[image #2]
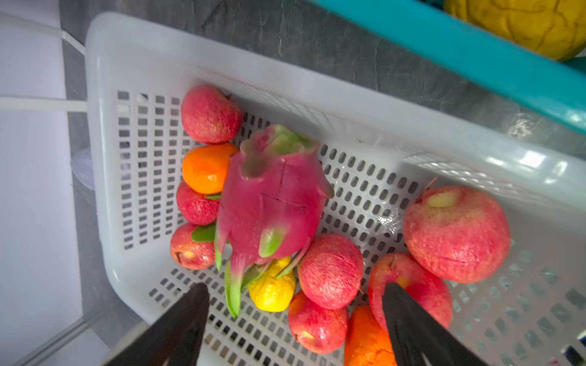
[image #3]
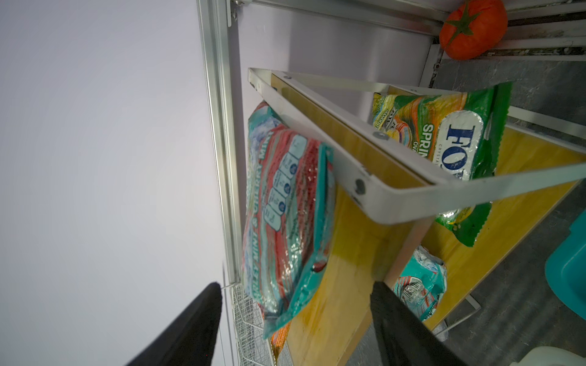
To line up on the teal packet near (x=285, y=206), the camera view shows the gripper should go up.
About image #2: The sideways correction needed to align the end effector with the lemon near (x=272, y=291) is 2.2 cm left.
